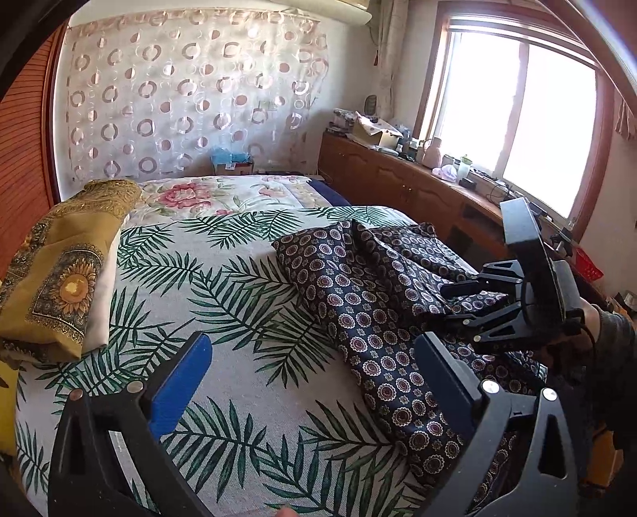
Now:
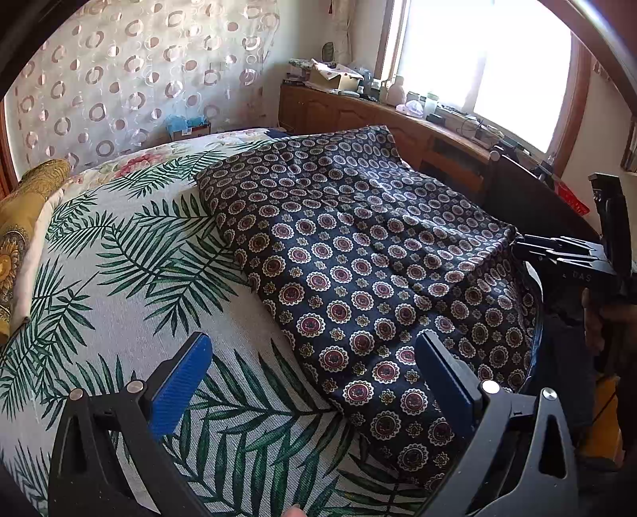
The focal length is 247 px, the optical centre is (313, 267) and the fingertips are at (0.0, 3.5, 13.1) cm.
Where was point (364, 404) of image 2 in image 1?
[421, 449]
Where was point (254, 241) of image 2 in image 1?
[343, 318]
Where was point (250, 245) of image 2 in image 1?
[339, 320]
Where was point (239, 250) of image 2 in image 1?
[330, 323]
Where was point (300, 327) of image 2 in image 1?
[380, 393]
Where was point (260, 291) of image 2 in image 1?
[348, 361]
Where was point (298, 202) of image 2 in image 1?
[372, 293]
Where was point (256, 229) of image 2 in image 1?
[344, 310]
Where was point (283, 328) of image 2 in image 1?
[367, 393]
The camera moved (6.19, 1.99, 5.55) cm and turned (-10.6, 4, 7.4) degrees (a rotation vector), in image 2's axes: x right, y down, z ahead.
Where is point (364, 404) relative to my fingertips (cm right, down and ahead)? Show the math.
In image 1: (421, 449)
Lens distortion: too large to triangulate
Depth by eye ~ 10.8 cm
Right of the camera ~ 2.5 cm
Down from the camera ~ 6.8 cm
From the fingertips = (right, down, depth) - fingertips = (2.5, 6.8, 10.8) - (0.0, 3.5, 13.1) = (2.5, 3.3, -2.3) cm
Between the fingers? no
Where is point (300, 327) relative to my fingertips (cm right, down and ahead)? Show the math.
In image 1: (380, 393)
Lens distortion: too large to triangulate
Depth by eye ~ 13.6 cm
Right of the camera = (x - centre x) * depth / focal length = (300 - 313) * 13.6 / 247 = -0.7 cm
Down from the camera = (y - centre y) * depth / focal length = (327 - 267) * 13.6 / 247 = 3.3 cm
From the fingertips = (right, down, depth) - fingertips = (-0.7, 3.3, 13.6) - (0.0, 3.5, 13.1) = (-0.7, -0.2, 0.5) cm
Between the fingers? maybe
